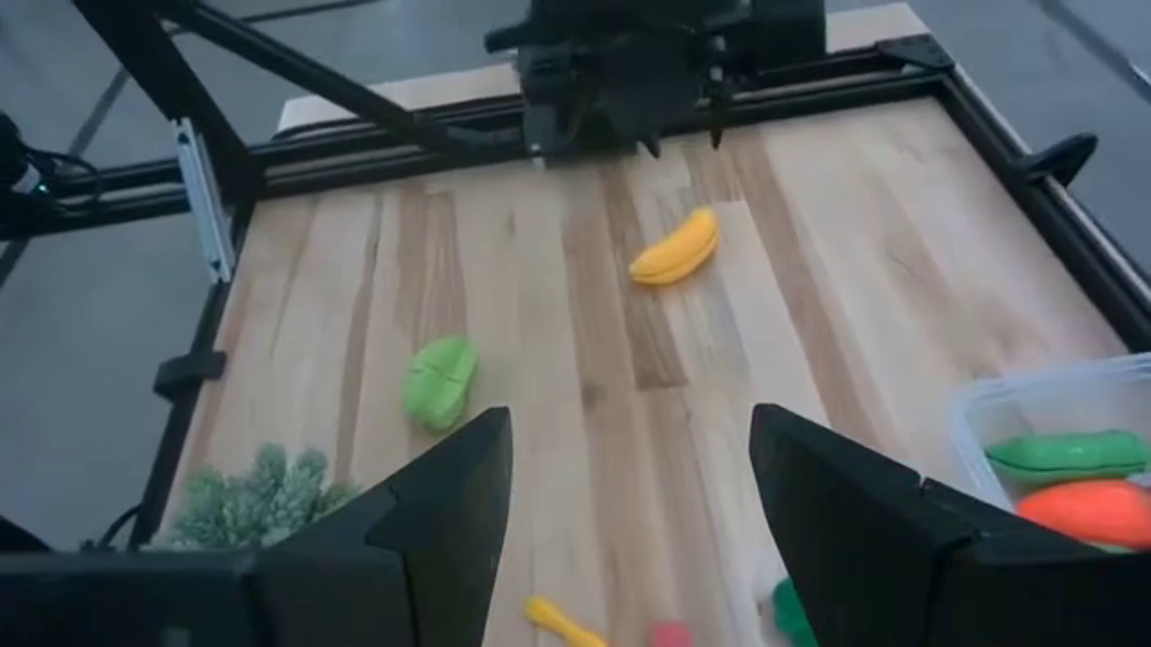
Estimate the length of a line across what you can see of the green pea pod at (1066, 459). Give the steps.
Real size ≈ 3.1 cm
Edge pixels: (1065, 433), (1068, 481)
Size in the image = √((1068 − 1065)² + (481 − 433)²) = 48 px
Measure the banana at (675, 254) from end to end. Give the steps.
Real size ≈ 8.5 cm
Edge pixels: (641, 283), (716, 221)
Size in the image = √((716 − 641)² + (283 − 221)²) = 97 px
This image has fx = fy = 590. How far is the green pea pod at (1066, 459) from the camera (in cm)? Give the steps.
Distance from the camera = focal length × real size / size in the image = 590 × 3.1 / 48 = 38.1 cm
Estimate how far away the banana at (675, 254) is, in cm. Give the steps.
Distance from the camera = focal length × real size / size in the image = 590 × 8.5 / 97 = 51.7 cm
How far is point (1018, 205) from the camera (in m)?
0.510
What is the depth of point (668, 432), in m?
0.427
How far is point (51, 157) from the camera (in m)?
0.620
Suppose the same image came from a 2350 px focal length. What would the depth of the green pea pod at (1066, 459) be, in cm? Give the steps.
Distance from the camera = focal length × real size / size in the image = 2350 × 3.1 / 48 = 151.8 cm
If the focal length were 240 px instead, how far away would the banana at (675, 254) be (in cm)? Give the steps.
Distance from the camera = focal length × real size / size in the image = 240 × 8.5 / 97 = 21.0 cm
